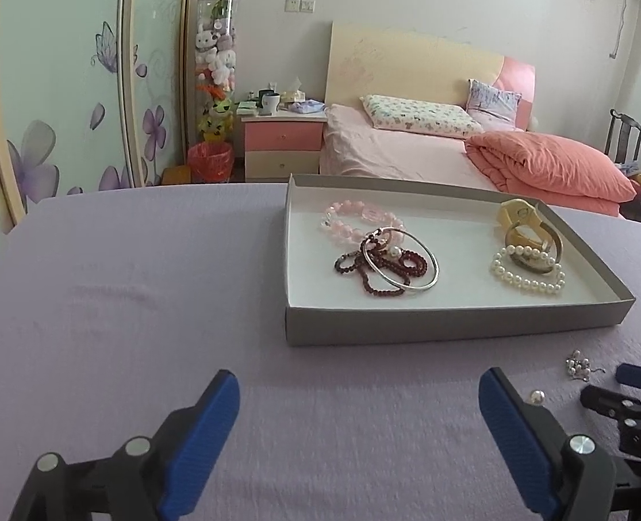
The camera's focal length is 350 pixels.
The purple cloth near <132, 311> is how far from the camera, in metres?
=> roughly 0.245 metres
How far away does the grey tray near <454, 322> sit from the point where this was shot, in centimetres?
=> roughly 22.4 centimetres
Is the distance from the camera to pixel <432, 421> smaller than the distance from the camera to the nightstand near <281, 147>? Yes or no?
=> yes
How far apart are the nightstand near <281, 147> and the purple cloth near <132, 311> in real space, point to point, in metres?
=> roughly 1.801 metres
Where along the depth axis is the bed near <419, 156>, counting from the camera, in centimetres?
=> roughly 149.3 centimetres
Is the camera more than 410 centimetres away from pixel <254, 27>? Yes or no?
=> no
